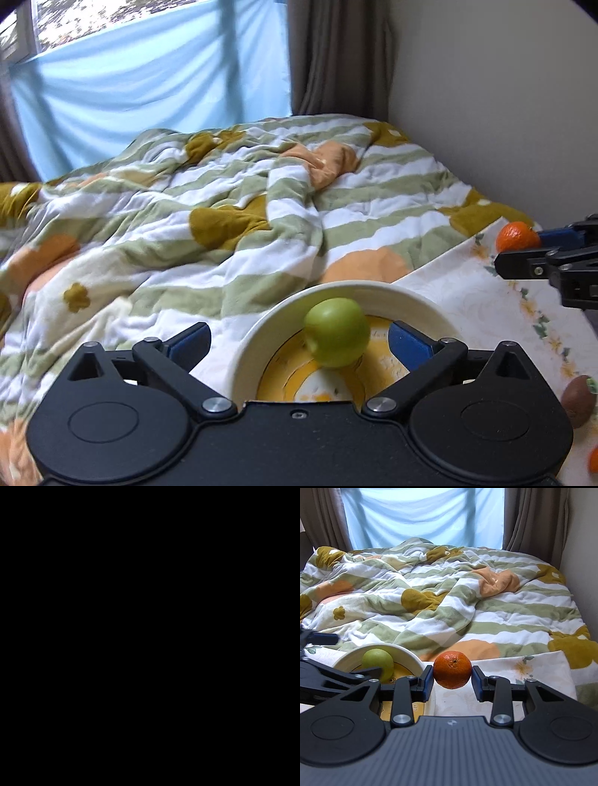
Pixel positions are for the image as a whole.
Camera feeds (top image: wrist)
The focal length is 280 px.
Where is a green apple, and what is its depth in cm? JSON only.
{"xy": [336, 333], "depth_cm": 18.4}
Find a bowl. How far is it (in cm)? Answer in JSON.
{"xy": [374, 290], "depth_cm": 22.5}
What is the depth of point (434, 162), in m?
0.74
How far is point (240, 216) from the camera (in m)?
0.56
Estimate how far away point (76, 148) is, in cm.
90.4
